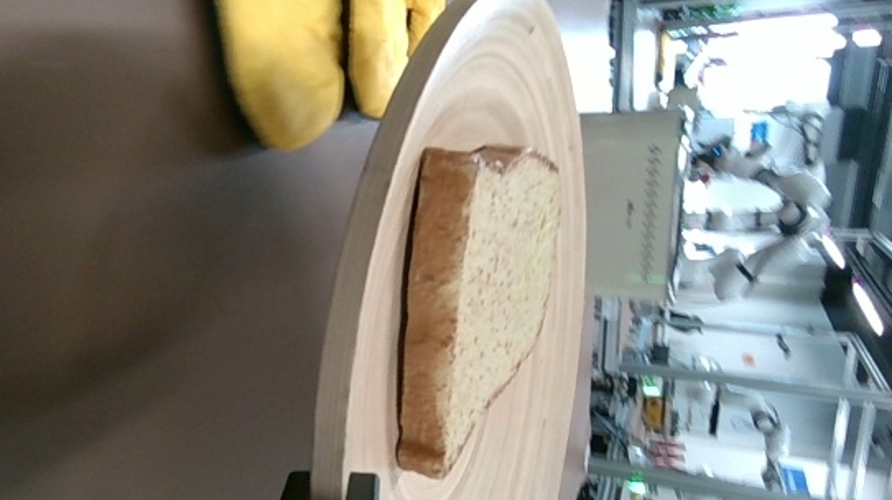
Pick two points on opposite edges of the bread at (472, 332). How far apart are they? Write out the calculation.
Real size ≈ 10.8 cm
Edges: (458, 459), (493, 147)
Size in the image = √((493 − 458)² + (459 − 147)²) = 314 px
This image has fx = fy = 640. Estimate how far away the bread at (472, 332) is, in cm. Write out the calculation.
Distance from the camera = focal length × real size / size in the image = 640 × 10.8 / 314 = 22.0 cm
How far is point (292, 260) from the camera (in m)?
0.34
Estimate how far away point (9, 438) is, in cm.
20.1
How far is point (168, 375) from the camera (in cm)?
26.4
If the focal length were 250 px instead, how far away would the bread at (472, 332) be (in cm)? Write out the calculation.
Distance from the camera = focal length × real size / size in the image = 250 × 10.8 / 314 = 8.6 cm
